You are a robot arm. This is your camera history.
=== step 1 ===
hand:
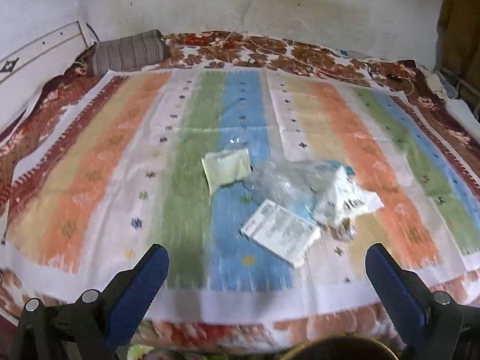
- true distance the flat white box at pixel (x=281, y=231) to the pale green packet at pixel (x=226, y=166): 149 mm
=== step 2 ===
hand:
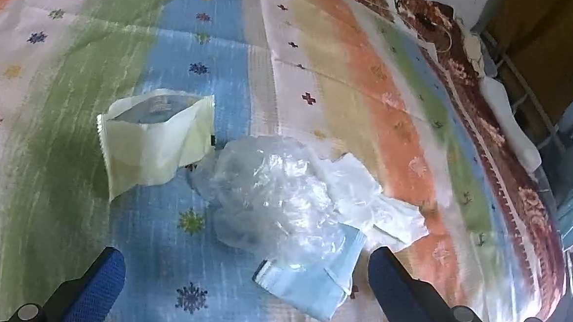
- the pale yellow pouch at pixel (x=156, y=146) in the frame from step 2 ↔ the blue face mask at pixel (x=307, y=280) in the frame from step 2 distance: 149 mm
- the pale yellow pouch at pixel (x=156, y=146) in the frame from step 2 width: 63 mm
